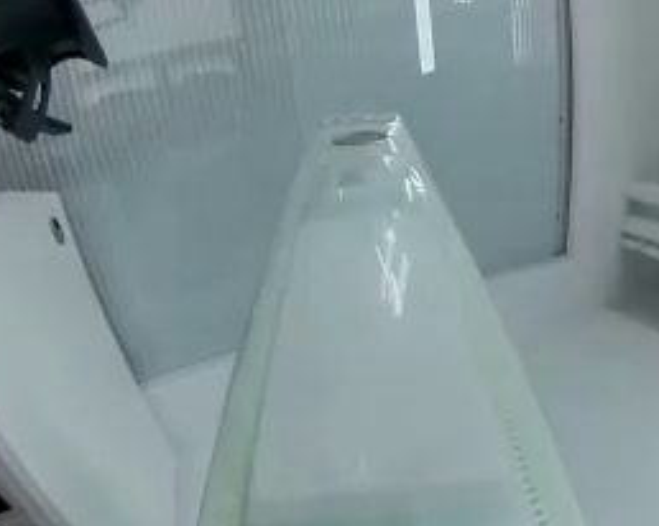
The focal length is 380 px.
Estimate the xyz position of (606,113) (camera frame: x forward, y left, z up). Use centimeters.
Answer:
(127.9, -101.1, 64.6)

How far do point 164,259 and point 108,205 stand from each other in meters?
0.19

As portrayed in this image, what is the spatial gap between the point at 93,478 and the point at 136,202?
64.6 centimetres

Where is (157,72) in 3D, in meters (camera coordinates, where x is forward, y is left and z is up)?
(0.923, 0.412, 0.462)

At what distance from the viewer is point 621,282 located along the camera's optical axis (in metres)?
1.52

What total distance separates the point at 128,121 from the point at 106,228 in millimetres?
260

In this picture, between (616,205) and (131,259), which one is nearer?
(131,259)

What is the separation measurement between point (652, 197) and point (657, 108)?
0.44 meters

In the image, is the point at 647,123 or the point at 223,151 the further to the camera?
the point at 647,123

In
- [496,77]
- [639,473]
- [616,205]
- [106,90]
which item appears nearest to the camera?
[639,473]

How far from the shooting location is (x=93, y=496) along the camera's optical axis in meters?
0.54

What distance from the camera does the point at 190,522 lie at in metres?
0.82

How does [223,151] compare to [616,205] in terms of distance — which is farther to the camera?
[616,205]

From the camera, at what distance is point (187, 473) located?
1.01 metres

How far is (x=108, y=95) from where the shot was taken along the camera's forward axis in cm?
90.3

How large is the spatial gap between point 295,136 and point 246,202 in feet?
0.69

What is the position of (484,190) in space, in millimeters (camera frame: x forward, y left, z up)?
(1231, -492, 257)

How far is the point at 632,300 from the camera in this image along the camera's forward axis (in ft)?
5.02

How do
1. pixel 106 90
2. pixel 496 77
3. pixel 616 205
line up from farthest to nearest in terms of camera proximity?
pixel 616 205
pixel 496 77
pixel 106 90

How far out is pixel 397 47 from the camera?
3.468 ft

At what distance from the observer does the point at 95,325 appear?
0.91 meters

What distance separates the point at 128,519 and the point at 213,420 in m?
0.51

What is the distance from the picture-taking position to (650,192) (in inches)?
51.07
